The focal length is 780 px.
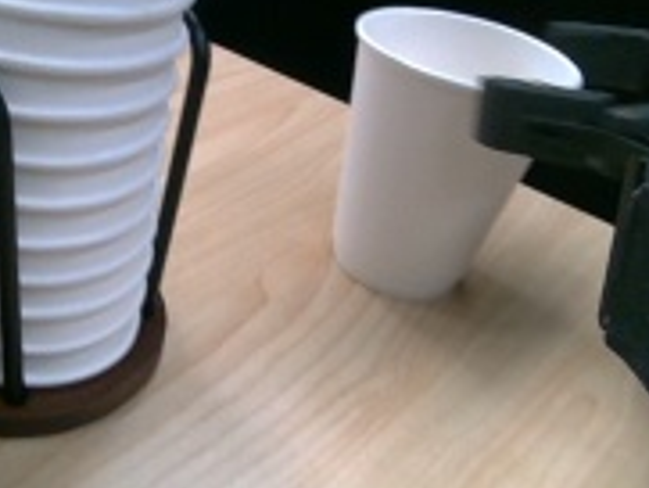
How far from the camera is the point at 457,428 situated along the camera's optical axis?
305 mm

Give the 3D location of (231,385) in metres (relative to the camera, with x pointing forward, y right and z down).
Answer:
(0.293, -0.035, 0.052)

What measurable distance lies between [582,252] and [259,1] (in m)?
0.958

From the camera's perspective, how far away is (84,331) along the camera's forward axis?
24.8 cm

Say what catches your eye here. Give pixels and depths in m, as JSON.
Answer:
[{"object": "tapered cup", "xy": [424, 159], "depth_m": 0.316}]

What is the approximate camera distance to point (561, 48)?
0.356 metres

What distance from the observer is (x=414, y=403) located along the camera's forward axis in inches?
12.20

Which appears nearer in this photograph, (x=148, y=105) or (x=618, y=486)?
(x=148, y=105)

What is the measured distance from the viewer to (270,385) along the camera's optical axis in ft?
0.978

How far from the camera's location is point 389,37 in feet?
1.135

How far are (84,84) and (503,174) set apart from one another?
18.5cm

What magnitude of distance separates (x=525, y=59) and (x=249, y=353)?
174 millimetres

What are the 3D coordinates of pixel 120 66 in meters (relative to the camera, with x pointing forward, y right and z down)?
(0.197, -0.054, -0.047)

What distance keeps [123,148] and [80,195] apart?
0.060 ft

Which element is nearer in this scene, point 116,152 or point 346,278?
point 116,152

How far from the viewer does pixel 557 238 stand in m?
0.441

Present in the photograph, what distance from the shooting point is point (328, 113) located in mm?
512

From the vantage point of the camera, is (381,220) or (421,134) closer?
(421,134)
